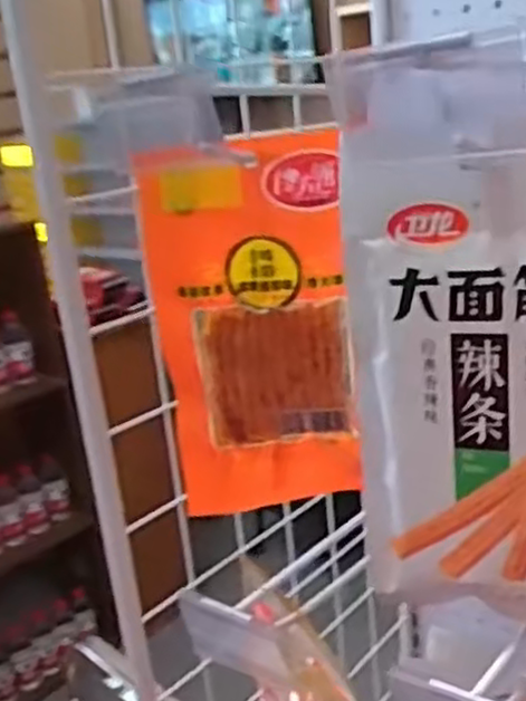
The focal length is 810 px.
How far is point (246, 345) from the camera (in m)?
0.445
